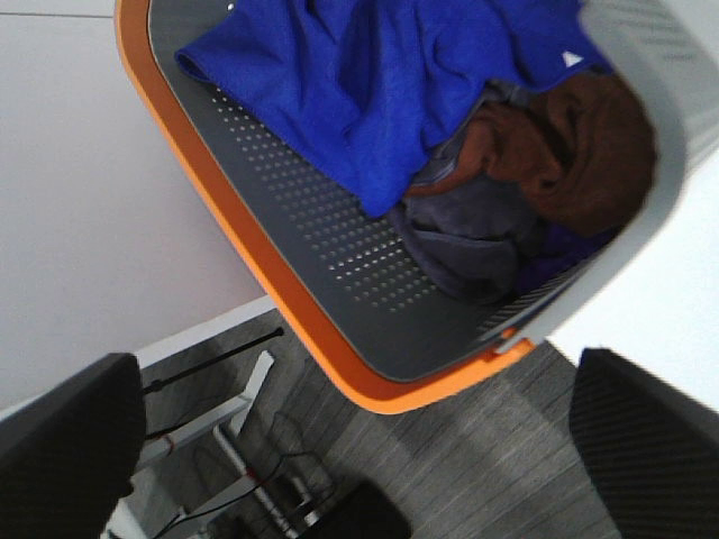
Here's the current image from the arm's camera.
Input: Looking at this photo's reflection in a mirror, which side of the picture is the brown cloth seen at (562, 147) on, right or left?
Output: Left
Input: Suppose a hand presses on the camera-view left side of the white tag seen at (572, 58) and shoves it sideways; will the white tag seen at (572, 58) go toward the gripper or away from the gripper?
Output: Away from the gripper
Input: Within the frame, could more equal-width items be lined up side by side to the right of the brown cloth seen at (562, 147) than to its left?
Output: No
